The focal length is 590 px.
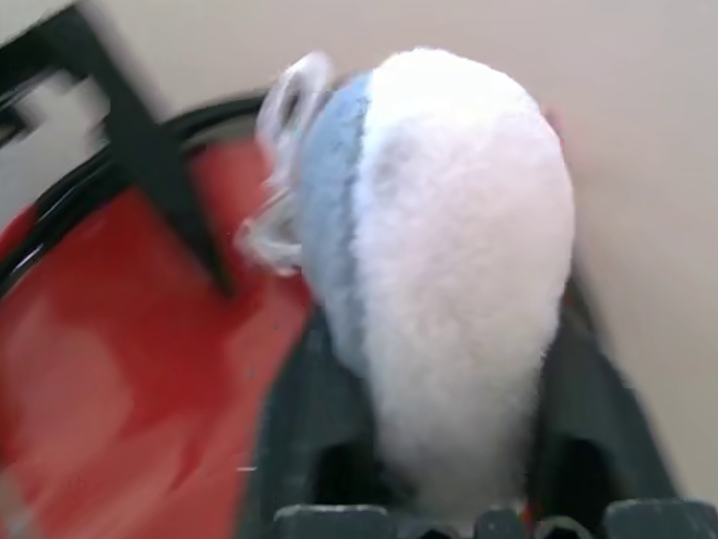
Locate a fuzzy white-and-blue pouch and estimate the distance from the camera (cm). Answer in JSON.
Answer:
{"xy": [442, 260], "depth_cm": 8.8}

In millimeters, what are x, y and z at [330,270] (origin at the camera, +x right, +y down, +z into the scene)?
(-5, 0, 97)

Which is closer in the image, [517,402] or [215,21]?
[517,402]

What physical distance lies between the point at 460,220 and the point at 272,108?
105 mm

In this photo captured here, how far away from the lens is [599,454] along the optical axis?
7.8 centimetres

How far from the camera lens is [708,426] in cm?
15.4

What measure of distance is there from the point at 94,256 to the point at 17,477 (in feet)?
0.202

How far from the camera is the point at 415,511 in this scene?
9.1 centimetres

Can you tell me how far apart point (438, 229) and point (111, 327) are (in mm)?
117

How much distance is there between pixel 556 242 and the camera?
9.4 centimetres

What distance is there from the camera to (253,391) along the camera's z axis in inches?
6.25

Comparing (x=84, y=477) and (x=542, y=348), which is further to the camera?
(x=84, y=477)

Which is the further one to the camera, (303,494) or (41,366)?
(41,366)

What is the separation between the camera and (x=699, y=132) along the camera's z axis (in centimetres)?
18.0

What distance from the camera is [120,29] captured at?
21.2 centimetres

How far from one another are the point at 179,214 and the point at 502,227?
92mm

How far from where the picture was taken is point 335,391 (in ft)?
0.288

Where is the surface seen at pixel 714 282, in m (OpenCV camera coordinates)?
(0.103, 0.004, 0.165)
